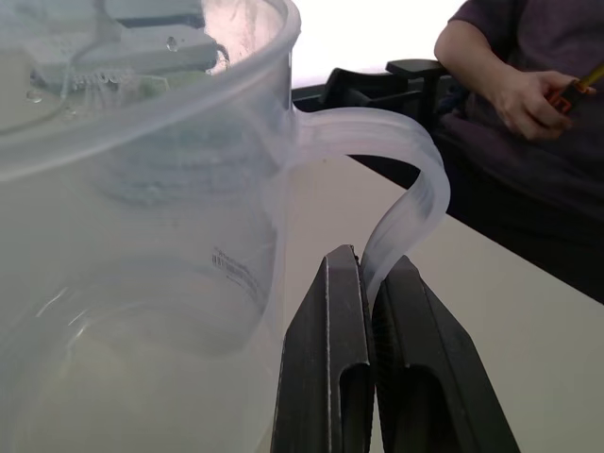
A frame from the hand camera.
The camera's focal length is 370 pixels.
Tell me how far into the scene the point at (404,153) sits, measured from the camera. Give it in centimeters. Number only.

7.2

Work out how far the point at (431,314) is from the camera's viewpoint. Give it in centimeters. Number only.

6.8

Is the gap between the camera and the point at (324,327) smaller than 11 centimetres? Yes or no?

Yes.

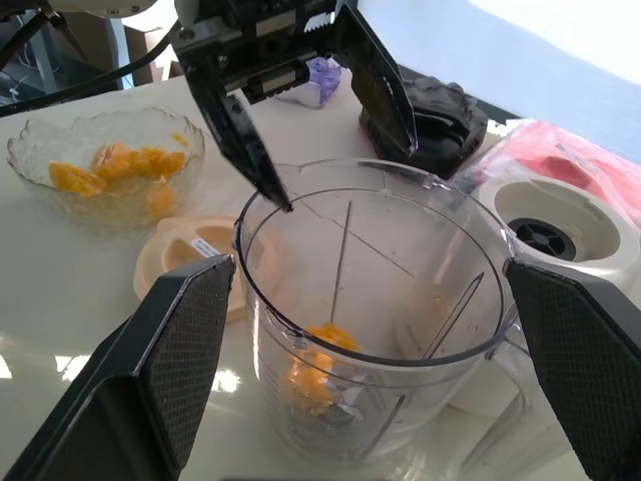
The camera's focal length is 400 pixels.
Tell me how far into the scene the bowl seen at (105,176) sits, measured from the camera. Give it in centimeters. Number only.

44.0

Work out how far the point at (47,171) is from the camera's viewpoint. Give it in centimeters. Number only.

41.3

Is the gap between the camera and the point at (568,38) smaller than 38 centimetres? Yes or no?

No.

